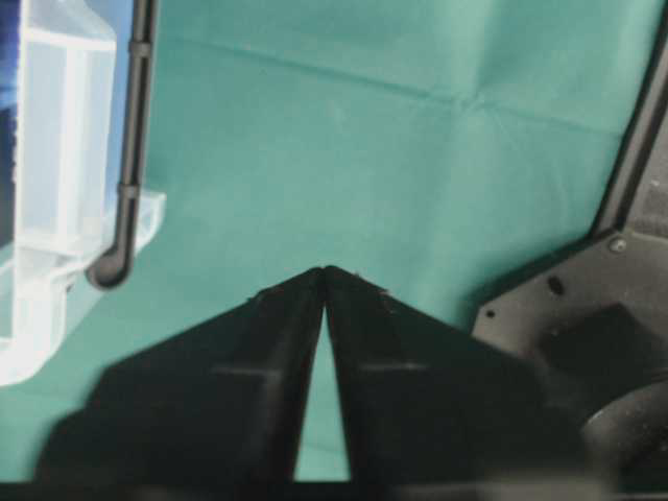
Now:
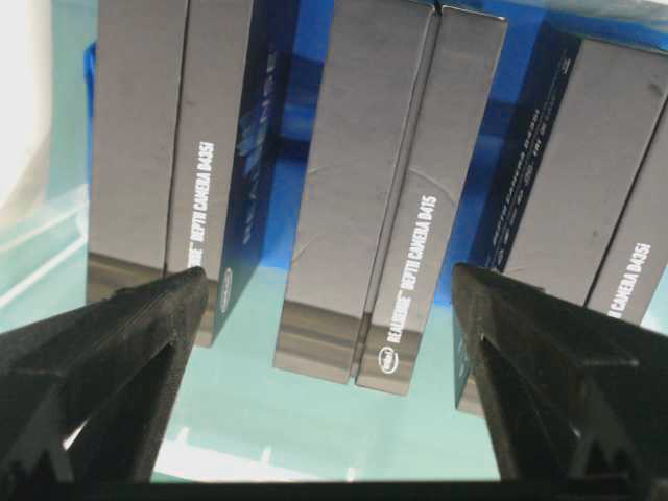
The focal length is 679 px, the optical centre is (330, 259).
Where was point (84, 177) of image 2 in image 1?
out of view
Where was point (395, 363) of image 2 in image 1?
out of view
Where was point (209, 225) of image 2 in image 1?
out of view
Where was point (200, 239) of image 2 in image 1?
out of view
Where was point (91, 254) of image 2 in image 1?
out of view
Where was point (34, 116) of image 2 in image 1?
out of view
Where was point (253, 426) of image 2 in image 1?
out of view
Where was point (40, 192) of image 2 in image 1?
out of view
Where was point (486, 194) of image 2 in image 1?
out of view
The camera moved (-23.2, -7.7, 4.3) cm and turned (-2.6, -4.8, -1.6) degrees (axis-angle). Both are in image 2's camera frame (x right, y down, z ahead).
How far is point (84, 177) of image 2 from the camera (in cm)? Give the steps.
In image 1: out of view, so can't triangulate
Depth: about 34.5 cm
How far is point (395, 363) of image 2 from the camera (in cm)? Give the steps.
In image 1: out of view, so can't triangulate
Depth: about 26.3 cm
